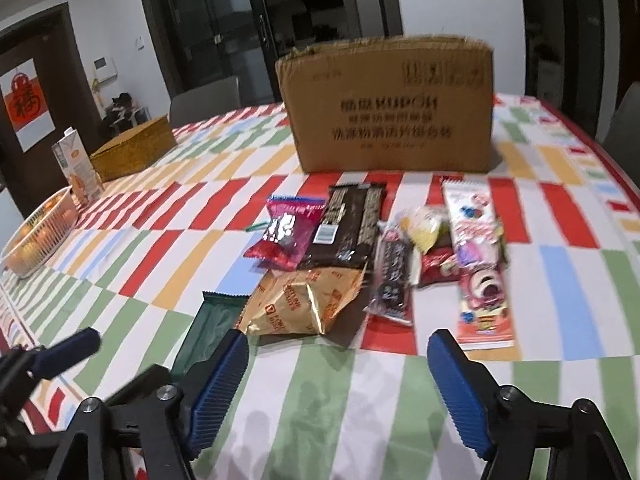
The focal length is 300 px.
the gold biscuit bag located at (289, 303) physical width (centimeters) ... 4.2
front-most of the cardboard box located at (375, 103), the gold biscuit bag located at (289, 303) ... gold biscuit bag
